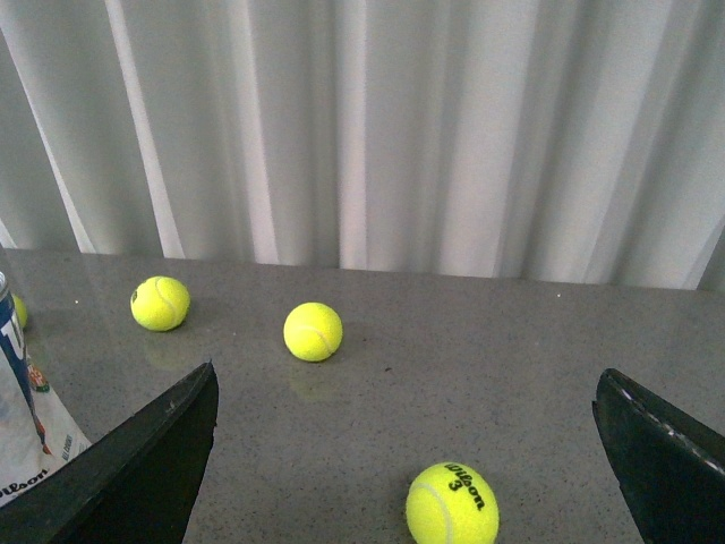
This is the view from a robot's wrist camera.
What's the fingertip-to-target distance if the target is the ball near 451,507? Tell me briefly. Roughly 0.256 m.
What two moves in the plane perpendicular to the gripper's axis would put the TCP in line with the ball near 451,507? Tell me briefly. Shift 0.053 m to the right and 0.223 m down.
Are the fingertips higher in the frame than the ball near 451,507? Yes.
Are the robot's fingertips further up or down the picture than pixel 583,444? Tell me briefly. In the picture, the robot's fingertips appear further up.
